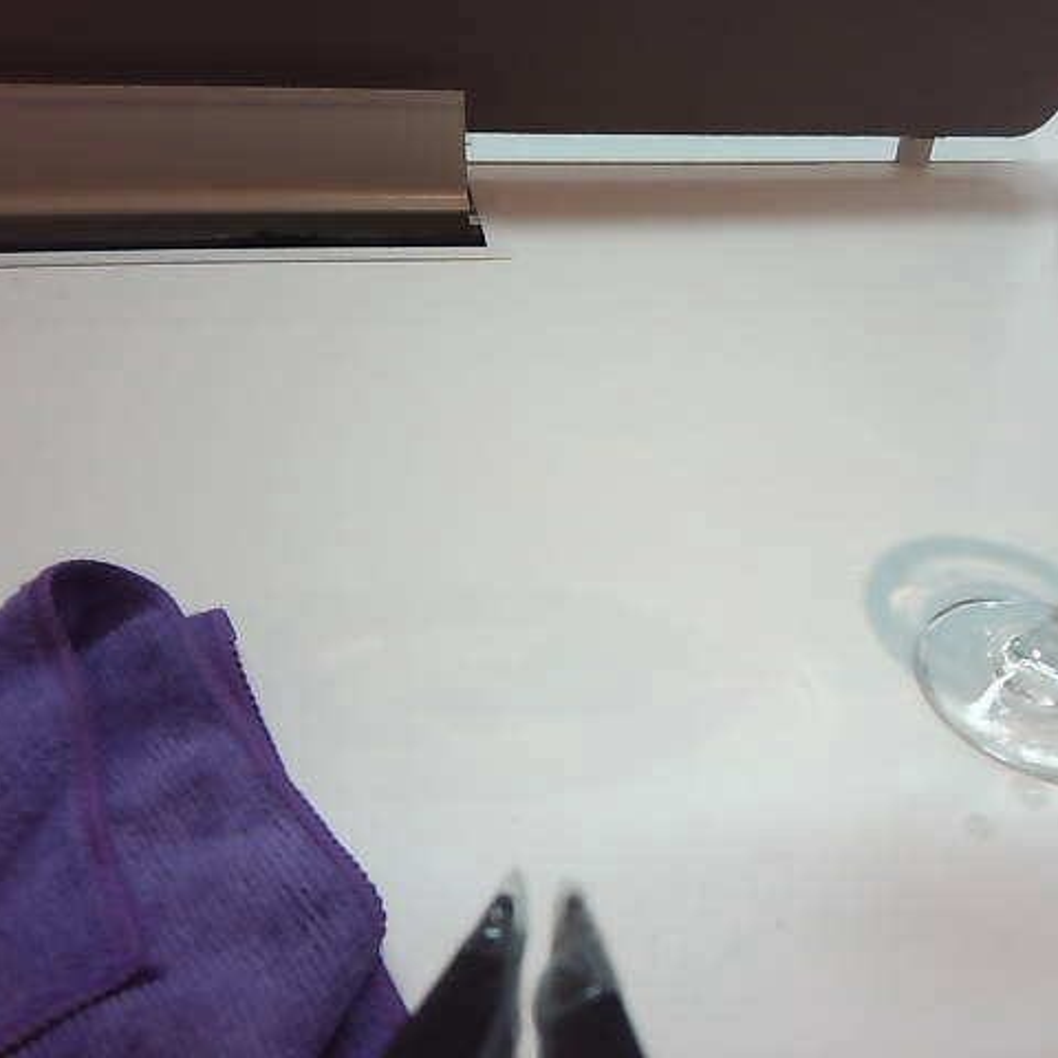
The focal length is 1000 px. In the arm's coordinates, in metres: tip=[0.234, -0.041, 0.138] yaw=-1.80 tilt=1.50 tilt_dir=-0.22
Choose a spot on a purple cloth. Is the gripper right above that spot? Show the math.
Purple cloth: pixel (100, 818)
Going straight down, the gripper lands: below the picture
Error right in the picture ≈ -0.110 m
Error up in the picture ≈ 0.094 m
Picture right, in the arm's axes = (cos(yaw), sin(yaw)) = (cos(-1.80), sin(-1.80)) = (-0.227, -0.974)
Picture up, in the arm's axes = (-sin(yaw), cos(yaw)) = (0.974, -0.227)
Move = error right * picture right + error up * picture up = -0.110 * (-0.227, -0.974) + 0.094 * (0.974, -0.227) = (0.117, 0.086) m
Target = tip + move = (0.234, -0.041) + (0.117, 0.086) = (0.351, 0.045) m
Distance to move = sqrt(0.117^2 + 0.086^2) = 0.145 m
Lined up (within 0.02 m)? 0.145 >= 0.02, so no
